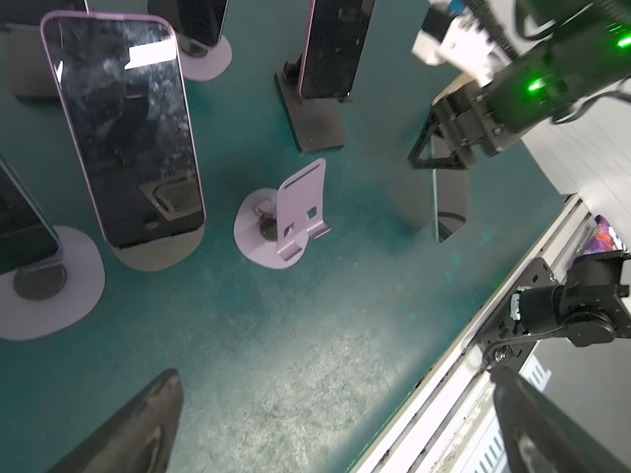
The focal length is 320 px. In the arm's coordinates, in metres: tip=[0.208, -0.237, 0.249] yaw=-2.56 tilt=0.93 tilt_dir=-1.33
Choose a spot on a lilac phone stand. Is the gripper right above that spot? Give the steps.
Lilac phone stand: pixel (280, 216)
Where the gripper would land: (226, 362)
Error right in the image ≈ 0.021 m
Error up in the image ≈ 0.108 m
Image right, in the arm's axes = (cos(yaw), sin(yaw)) = (cos(-2.56), sin(-2.56)) = (-0.836, -0.549)
Image up, in the arm's axes = (-sin(yaw), cos(yaw)) = (0.549, -0.836)
Move = error right × image right + error up × image up = 0.021 × (-0.836, -0.549) + 0.108 × (0.549, -0.836) = (0.042, -0.102) m
Target = tip + move = (0.208, -0.237) + (0.042, -0.102) = (0.250, -0.339) m
Length of the move = √(0.042² + (-0.102)²) = 0.110 m
Lined up (within 0.02 m)? 0.110 ≥ 0.02, so no
